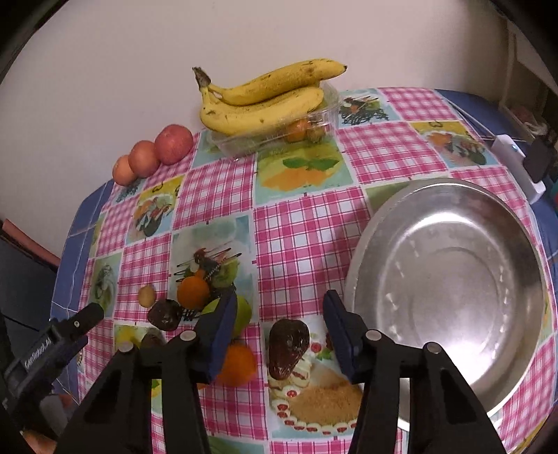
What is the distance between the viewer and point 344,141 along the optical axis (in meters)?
0.258

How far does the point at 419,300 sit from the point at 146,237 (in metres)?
0.359

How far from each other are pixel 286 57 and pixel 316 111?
0.571ft

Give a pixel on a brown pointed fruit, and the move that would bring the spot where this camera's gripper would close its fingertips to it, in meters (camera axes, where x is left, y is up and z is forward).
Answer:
[287, 349], offset (-0.006, -0.048, 0.022)

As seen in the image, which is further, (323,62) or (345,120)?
(345,120)

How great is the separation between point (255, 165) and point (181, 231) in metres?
0.136

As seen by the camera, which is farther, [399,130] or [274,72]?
[399,130]

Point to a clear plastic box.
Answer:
(324, 115)

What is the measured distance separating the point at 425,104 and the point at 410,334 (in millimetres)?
370

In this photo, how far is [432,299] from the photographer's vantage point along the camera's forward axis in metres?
0.152

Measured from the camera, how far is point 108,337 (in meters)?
0.230

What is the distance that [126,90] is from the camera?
27.7 cm

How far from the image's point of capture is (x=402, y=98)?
273 mm

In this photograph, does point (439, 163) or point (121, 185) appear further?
point (121, 185)

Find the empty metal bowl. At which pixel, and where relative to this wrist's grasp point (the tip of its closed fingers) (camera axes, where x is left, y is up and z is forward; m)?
(450, 290), offset (-0.160, -0.010, 0.019)

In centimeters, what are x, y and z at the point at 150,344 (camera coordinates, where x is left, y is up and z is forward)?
(14.1, -11.5, 18.5)

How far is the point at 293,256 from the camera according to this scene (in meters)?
0.209

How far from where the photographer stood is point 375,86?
304 millimetres

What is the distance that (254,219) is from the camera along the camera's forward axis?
0.779 ft

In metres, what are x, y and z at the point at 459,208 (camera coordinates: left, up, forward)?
(-0.189, 0.033, 0.162)
